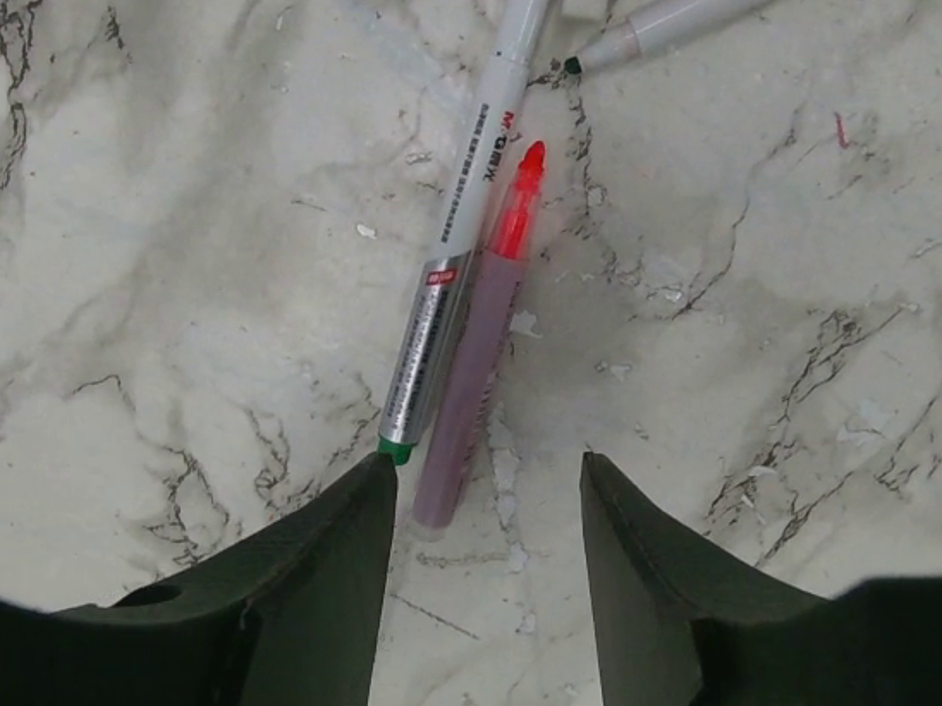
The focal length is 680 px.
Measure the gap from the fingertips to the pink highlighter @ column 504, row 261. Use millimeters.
47 millimeters
